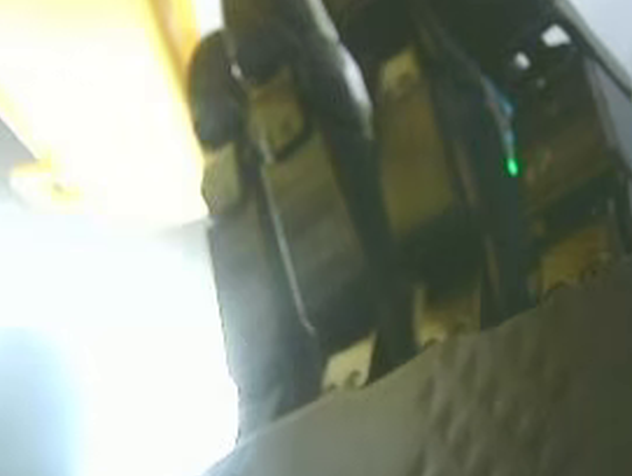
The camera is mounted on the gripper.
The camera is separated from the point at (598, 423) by 6 cm.
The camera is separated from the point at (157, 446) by 37 cm.
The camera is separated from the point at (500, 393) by 7 cm.
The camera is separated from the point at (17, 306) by 38 cm.
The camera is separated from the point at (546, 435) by 6 cm.
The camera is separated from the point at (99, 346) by 38 cm.
